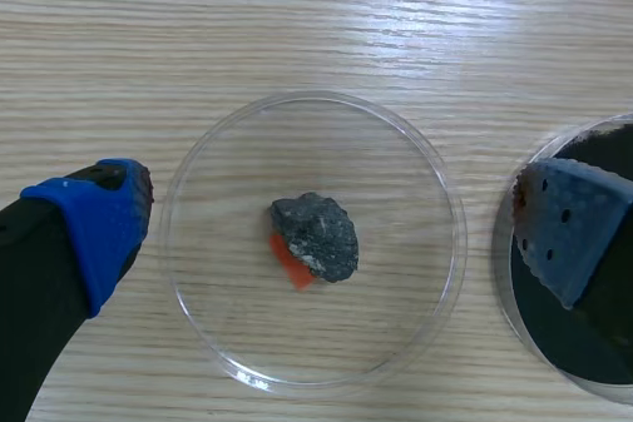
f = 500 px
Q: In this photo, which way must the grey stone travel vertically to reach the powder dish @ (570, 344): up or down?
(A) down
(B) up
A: A
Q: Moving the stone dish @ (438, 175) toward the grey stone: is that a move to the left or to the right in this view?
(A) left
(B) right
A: A
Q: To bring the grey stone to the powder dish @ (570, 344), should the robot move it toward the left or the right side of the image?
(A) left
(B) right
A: B
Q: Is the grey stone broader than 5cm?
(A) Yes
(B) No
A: B
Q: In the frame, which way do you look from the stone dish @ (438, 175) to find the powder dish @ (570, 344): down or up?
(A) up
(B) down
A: B
